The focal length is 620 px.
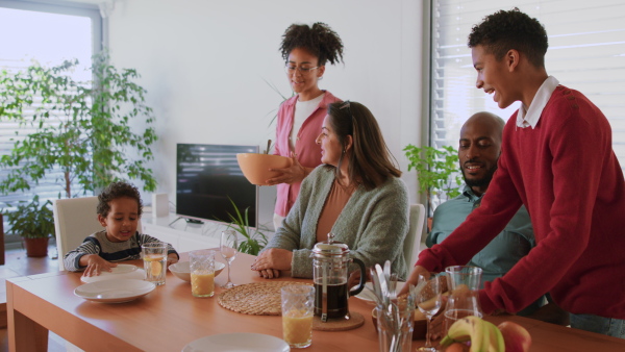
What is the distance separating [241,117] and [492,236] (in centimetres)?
312

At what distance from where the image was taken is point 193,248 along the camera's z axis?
4.46 meters

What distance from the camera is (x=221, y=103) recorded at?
4.81m

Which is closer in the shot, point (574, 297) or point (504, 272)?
point (574, 297)

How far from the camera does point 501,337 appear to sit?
1014 millimetres

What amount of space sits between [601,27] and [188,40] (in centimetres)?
329

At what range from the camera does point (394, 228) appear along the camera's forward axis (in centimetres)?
212

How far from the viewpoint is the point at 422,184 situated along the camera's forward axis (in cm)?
325

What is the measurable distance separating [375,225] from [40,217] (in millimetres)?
4286

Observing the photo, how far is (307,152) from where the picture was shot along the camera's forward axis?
3010mm

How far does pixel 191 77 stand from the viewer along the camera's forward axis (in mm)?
5145

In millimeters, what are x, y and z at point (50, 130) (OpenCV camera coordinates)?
(-2623, -454, 6246)

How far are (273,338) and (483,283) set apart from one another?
1.71 feet

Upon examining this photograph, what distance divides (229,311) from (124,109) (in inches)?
188

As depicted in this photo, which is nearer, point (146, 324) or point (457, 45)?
point (146, 324)

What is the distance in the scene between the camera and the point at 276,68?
4.32 meters

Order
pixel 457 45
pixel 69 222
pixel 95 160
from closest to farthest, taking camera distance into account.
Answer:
pixel 69 222 < pixel 457 45 < pixel 95 160

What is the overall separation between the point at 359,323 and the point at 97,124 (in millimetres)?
4526

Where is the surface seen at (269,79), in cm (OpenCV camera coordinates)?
(-30, -68, 438)

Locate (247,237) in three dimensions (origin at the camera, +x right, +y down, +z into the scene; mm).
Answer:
(-381, 362, 3648)

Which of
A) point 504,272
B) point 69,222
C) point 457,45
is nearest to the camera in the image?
point 504,272

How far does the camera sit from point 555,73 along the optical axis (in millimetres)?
3059

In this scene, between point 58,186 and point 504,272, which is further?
point 58,186
